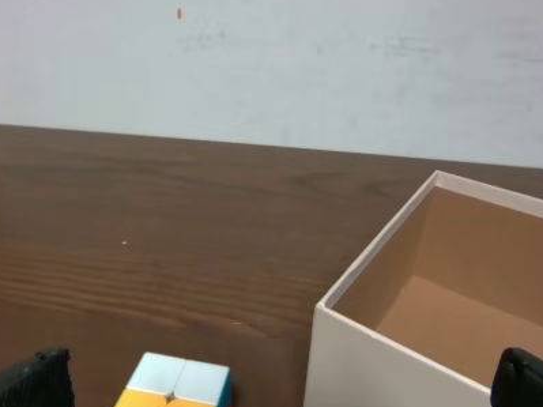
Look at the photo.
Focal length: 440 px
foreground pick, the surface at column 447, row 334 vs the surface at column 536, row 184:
The surface at column 447, row 334
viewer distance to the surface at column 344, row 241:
42.9 cm
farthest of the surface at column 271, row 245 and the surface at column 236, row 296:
The surface at column 271, row 245
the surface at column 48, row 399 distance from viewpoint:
8.6 cm
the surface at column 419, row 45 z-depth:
53.3 cm
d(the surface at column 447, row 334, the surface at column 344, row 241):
13.3 cm
